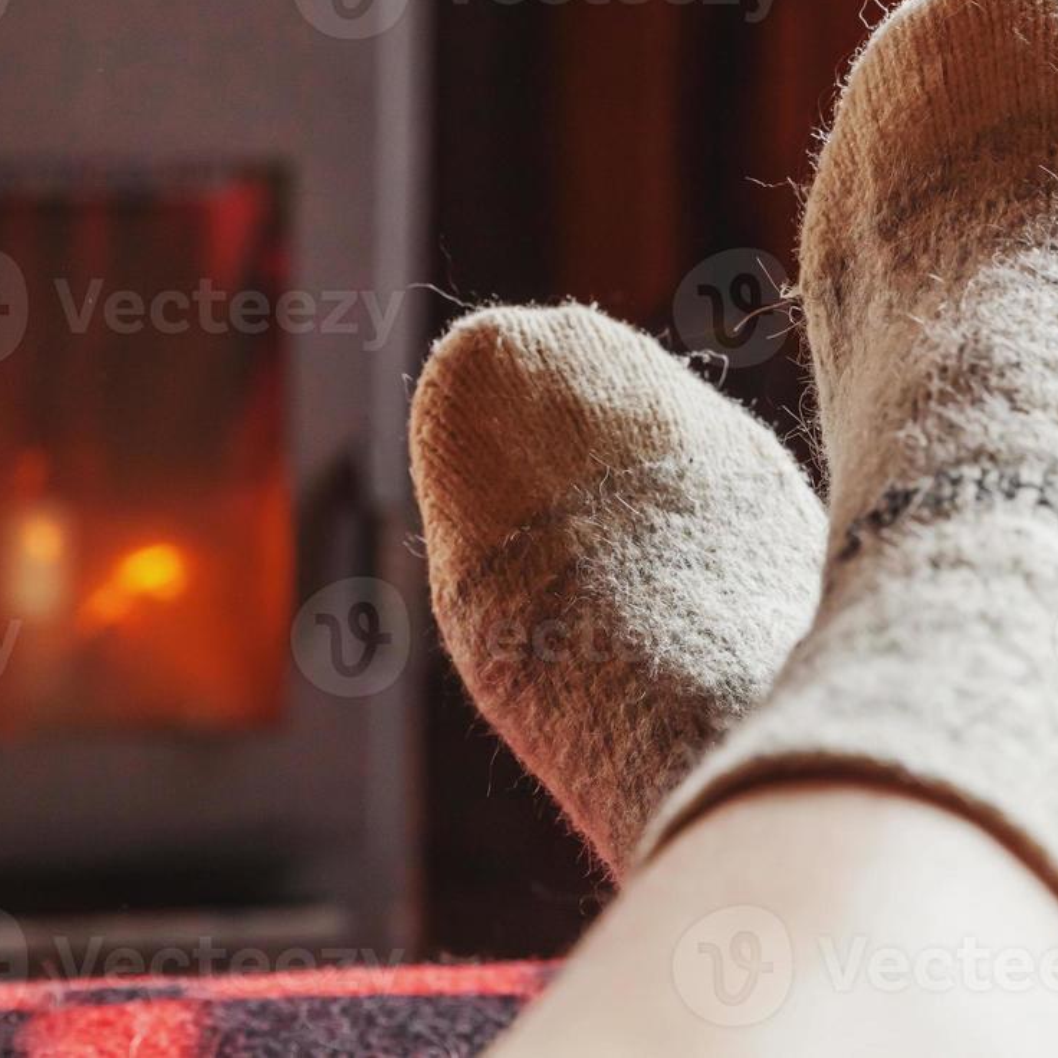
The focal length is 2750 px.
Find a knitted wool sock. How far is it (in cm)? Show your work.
Position in the image: (605, 552)
Edges: (534, 311), (673, 784)
Size in pixels = sqrt((673 - 534)**2 + (784 - 311)**2) = 493 px
Real size ~ 15.0 cm
Distance = focal length * real size / size in pixels = 2750 * 15.0 / 493 = 83.7 cm
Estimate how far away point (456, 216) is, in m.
1.171
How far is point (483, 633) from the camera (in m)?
0.837
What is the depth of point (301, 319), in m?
1.096
